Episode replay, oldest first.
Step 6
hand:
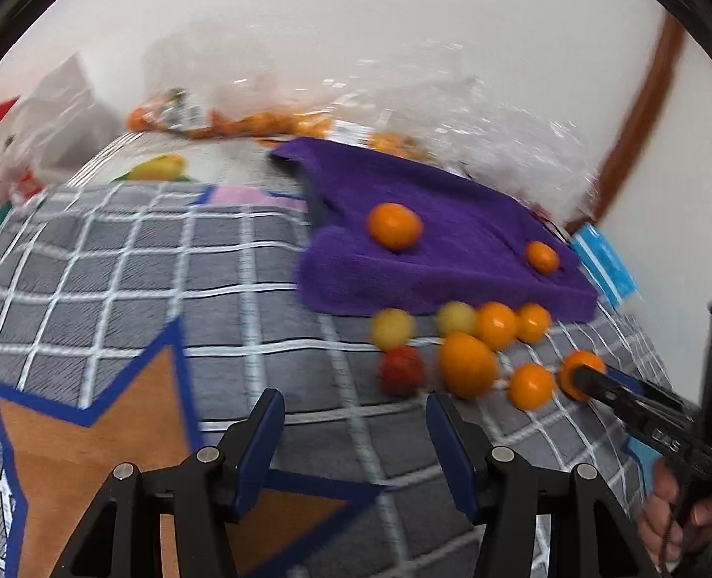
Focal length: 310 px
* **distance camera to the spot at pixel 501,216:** 40 centimeters
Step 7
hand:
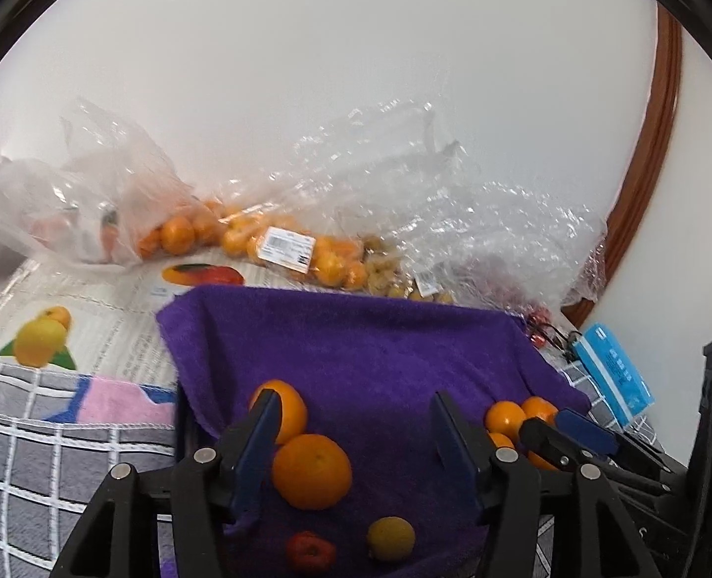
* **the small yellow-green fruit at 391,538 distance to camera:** 11 centimeters
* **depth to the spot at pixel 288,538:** 11 centimeters
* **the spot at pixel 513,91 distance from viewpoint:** 34 centimeters
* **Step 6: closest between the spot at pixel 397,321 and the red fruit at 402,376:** the red fruit at 402,376
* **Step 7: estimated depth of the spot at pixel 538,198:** 27 centimeters
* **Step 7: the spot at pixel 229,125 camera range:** 31 centimeters
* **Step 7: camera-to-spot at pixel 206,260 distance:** 29 centimeters
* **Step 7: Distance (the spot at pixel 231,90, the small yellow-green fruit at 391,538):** 43 centimeters
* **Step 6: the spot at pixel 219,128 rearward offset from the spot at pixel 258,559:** 25 centimeters
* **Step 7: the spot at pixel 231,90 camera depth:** 28 centimeters
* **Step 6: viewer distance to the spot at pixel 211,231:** 19 centimeters
